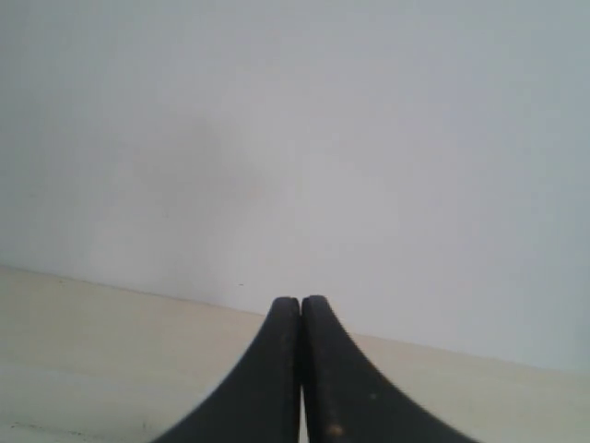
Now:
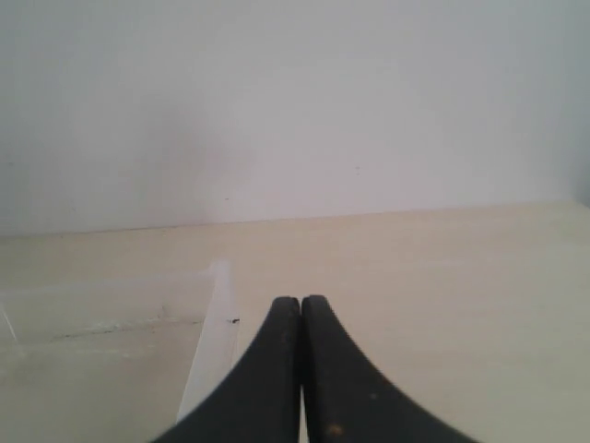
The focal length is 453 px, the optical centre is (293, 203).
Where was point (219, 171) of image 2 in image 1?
[241, 259]
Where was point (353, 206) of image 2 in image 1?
[372, 329]
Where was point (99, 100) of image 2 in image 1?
[140, 161]
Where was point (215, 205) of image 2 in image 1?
[227, 291]
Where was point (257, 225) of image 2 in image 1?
hidden
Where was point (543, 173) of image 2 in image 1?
[582, 349]
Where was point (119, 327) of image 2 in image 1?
[91, 427]
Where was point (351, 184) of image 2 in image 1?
[375, 306]
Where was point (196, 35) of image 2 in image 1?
[255, 125]
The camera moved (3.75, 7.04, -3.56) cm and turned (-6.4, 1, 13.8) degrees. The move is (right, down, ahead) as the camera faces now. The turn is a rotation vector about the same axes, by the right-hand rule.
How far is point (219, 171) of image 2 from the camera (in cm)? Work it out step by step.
Match in image 1: (241, 259)
Lens distortion: small
With the camera's turn undone = (241, 259) rotated by (6.4, -1, -13.8) degrees = (242, 220)
Parallax in y = 220 - 171 = 49 px
Pixels from centre = 220 - 203 = 17 px
Depth = (focal length * move down - pixels from centre * move ahead) / parallax = (453 * 7.04 - 17 * (-3.56)) / 49 = (3189.12 - (-60.52)) / 49 = 3249.64 / 49 = 66.3 cm
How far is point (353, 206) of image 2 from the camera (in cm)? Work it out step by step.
Match in image 1: (372, 329)
Lens distortion: small
With the camera's turn undone = (372, 329) rotated by (6.4, -1, -13.8) degrees = (383, 255)
Parallax in y = 255 - 206 = 49 px
Pixels from centre = 255 - 203 = 52 px
Depth = (focal length * move down - pixels from centre * move ahead) / parallax = (453 * 7.04 - 52 * (-3.56)) / 49 = (3189.12 - (-185.12)) / 49 = 3374.24 / 49 = 68.9 cm
